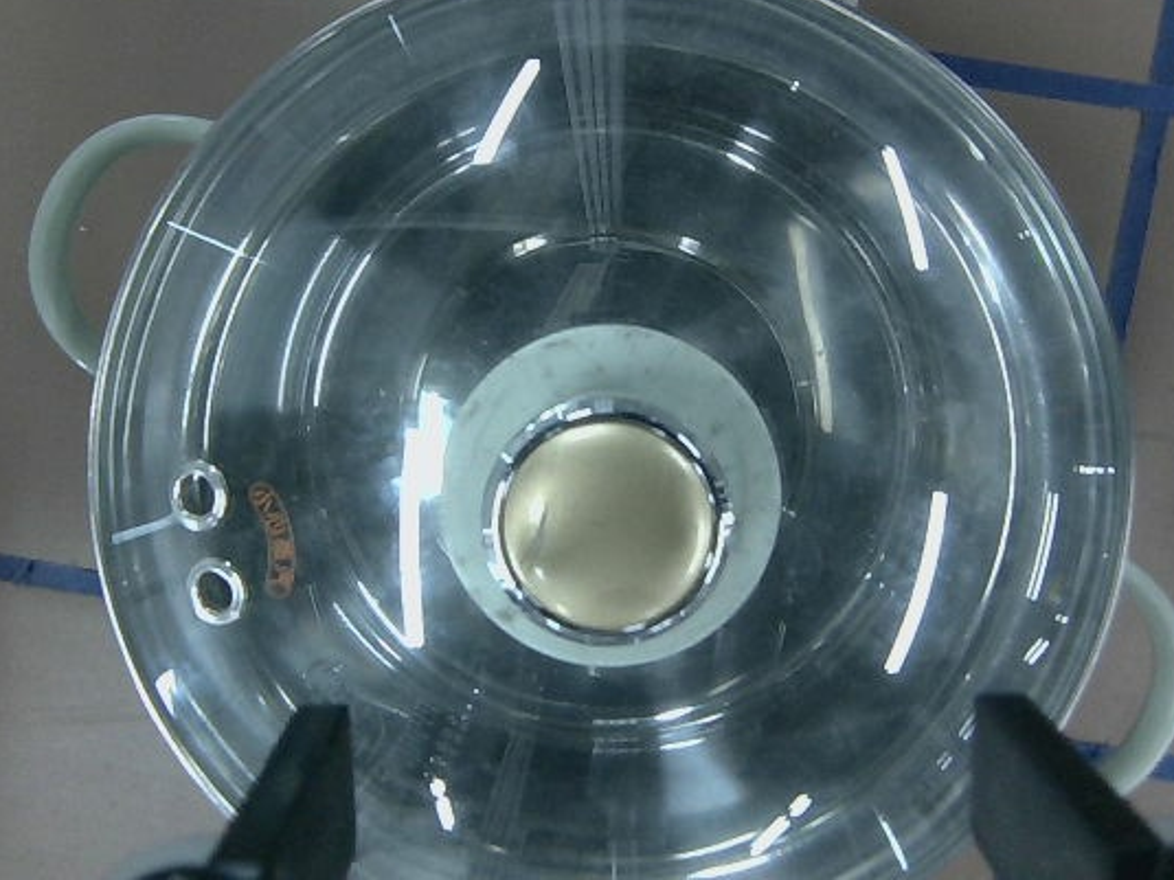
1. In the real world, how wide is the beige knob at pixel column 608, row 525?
3.8 cm
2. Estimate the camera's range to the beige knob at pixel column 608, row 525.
17.8 cm
